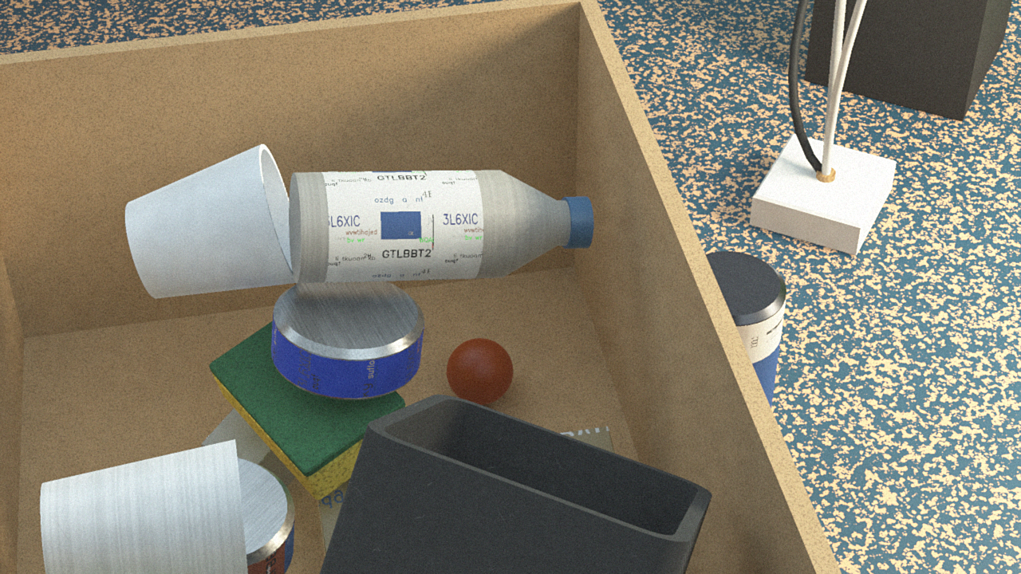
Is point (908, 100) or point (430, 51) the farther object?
point (908, 100)

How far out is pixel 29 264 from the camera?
1.12 m

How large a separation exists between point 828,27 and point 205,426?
0.58 meters

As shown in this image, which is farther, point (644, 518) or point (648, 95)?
point (648, 95)

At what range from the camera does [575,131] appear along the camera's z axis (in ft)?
3.72

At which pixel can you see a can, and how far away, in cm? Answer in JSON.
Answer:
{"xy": [347, 339], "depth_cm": 94.3}

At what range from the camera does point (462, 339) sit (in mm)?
1156

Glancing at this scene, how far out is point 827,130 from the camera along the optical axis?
1.20 metres

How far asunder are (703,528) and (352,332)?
219 mm

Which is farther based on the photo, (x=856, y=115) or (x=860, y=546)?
(x=856, y=115)

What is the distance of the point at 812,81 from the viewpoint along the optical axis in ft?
4.53

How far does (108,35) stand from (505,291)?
47.0 cm

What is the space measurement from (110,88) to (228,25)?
1.385 feet

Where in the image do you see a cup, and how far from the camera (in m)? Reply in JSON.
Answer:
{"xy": [148, 516], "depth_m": 0.806}

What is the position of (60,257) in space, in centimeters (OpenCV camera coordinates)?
(-29.3, -1.9, 112.2)

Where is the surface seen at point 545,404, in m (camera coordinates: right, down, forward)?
(0.023, 0.076, 1.109)

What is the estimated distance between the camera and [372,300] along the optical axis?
97.7 cm

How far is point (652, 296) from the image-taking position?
97.4cm

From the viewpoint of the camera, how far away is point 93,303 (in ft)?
3.78
